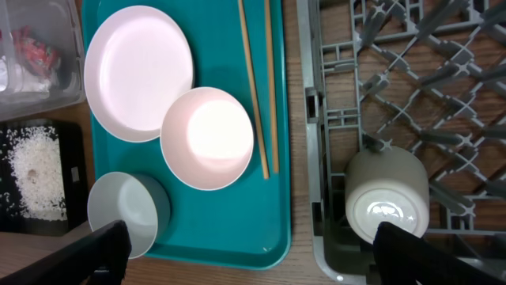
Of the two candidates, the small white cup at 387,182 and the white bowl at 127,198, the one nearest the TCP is the small white cup.
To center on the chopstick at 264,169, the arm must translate right.
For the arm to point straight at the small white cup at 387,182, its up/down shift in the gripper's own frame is 1.3 in down.
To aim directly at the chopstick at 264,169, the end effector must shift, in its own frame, down.
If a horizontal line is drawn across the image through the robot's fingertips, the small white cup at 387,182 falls above it.
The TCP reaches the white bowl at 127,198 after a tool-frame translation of 7.5 in left, 6.8 in down and 9.8 in forward.
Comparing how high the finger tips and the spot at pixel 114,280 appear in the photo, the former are higher.
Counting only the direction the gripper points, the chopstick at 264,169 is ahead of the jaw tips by 8.0 in.
